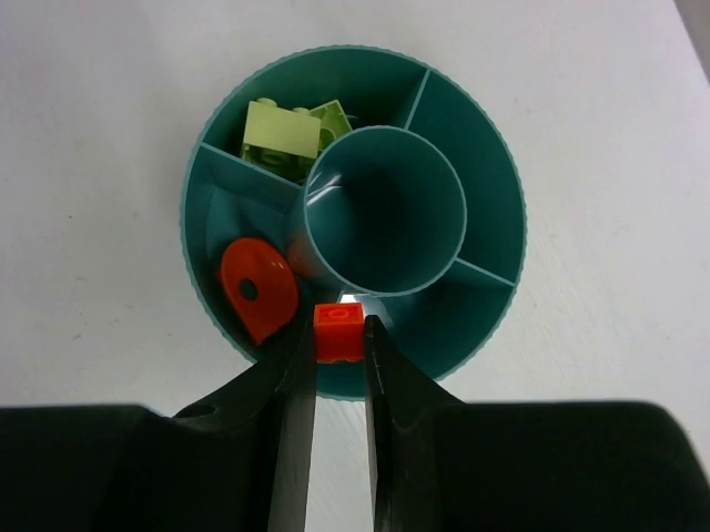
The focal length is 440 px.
How far does the camera sit from the small orange brick at (338, 333)? In inches, please.
=> Looks like 5.3 in.
So how much further back is the spot at pixel (437, 327) than the spot at pixel (480, 500), then? In inches, please.
=> Depth difference is 7.7 in.
The teal dish at (472, 155) vs the spot at pixel (686, 307): is the first one nearer the camera?
=> yes
Tell me the distance from the camera to the spot at pixel (222, 403). In inches, please.
=> 3.0 in, roughly.
what depth is the spot at pixel (457, 24) at
In inches, please.
=> Around 11.8 in.
How far into the scene is the spot at pixel (455, 197), counting from the camera? In inches, please.
=> Close to 6.5 in.
what is distance of the spot at pixel (97, 177) to the camera
In inches, please.
=> It's 9.4 in away.
